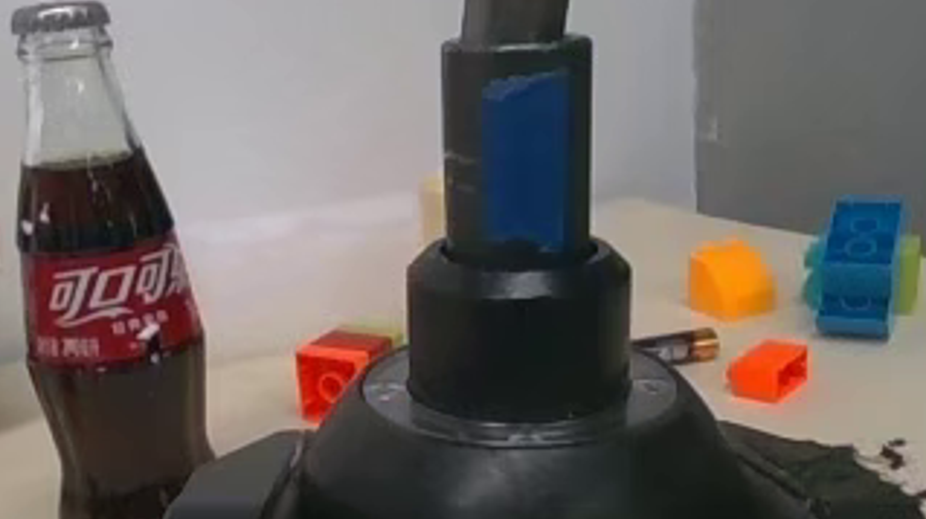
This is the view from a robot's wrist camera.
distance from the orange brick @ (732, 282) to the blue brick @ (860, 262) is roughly 6 cm
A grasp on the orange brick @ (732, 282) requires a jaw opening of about 4 cm.
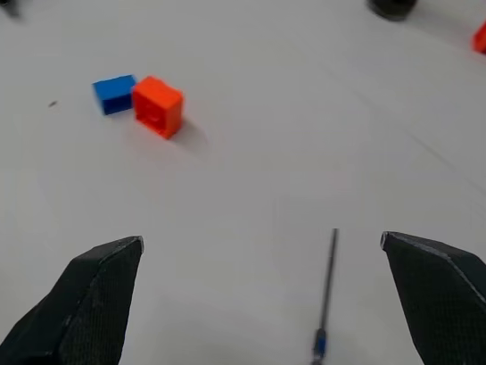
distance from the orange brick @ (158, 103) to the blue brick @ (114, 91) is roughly 4 cm
